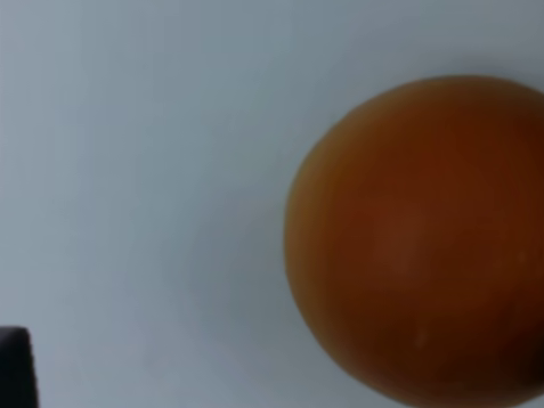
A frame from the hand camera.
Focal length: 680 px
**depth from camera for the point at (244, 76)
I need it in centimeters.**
17

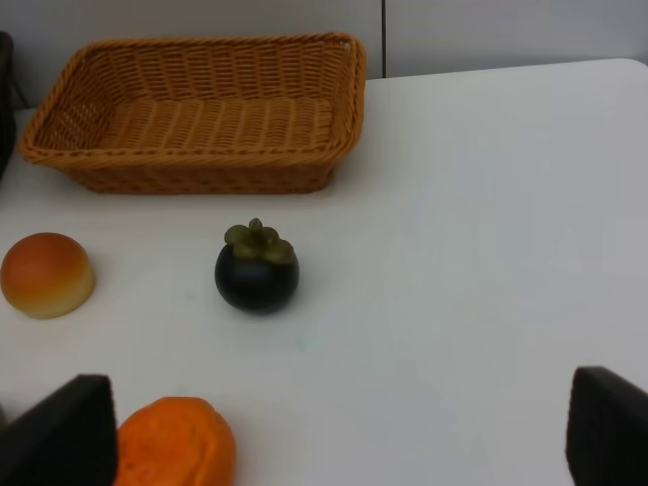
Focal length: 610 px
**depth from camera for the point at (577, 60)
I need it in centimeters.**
70

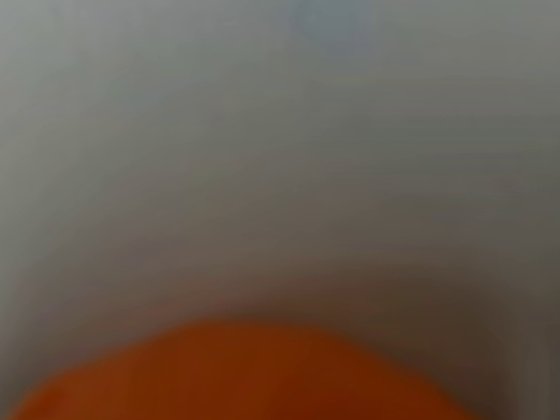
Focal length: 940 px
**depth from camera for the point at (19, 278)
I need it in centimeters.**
12

